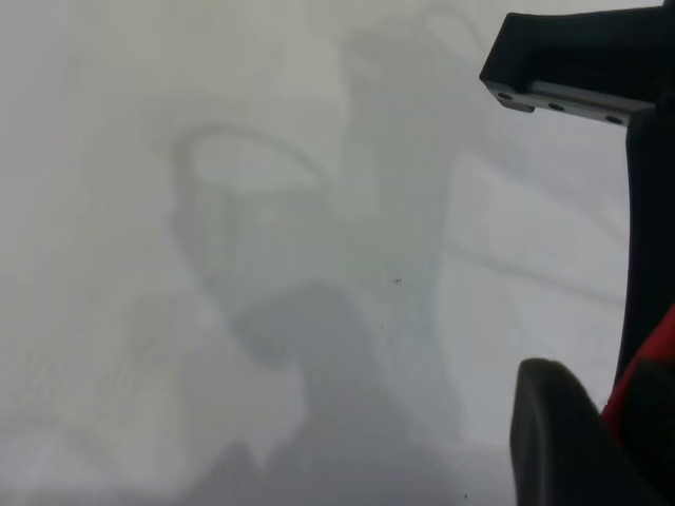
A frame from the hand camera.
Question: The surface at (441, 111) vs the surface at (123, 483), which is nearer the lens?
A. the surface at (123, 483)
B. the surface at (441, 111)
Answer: A.

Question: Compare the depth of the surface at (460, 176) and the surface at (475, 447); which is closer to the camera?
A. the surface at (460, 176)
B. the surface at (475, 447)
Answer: B.

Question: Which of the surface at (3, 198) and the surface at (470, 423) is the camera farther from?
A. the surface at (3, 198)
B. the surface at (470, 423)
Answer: B.

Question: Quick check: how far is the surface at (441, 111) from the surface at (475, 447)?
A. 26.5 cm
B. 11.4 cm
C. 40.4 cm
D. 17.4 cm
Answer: D.

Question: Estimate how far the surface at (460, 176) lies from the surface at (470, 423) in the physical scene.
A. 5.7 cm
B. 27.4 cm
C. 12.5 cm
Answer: C.

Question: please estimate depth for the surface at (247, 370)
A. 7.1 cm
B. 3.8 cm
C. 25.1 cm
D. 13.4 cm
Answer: C.

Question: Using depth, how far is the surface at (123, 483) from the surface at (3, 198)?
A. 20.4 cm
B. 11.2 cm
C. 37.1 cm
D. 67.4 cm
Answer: B.

